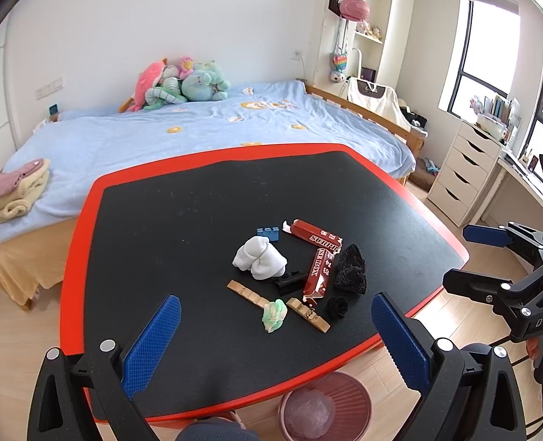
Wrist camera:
1. Please tell me the depth of the point at (464, 251) as seen from the camera. Tell me briefly.
Close to 363 millimeters.
2. How far is the green wad seen at (274, 316) from me, looking through this camera? Tell me briefly. If something is missing from the image, reply "missing".
236 millimeters or so.
3. Point to the white crumpled wad. If something is missing from the image, reply "missing".
(260, 258)
4. Say whether the point at (146, 233) is located less than 500 millimeters from the camera that shot this. Answer yes or no.
Yes
5. Find the black table. Give the pixel, then the depth in mm. If something is missing from the image, reply "missing".
(79, 248), 283 millimeters
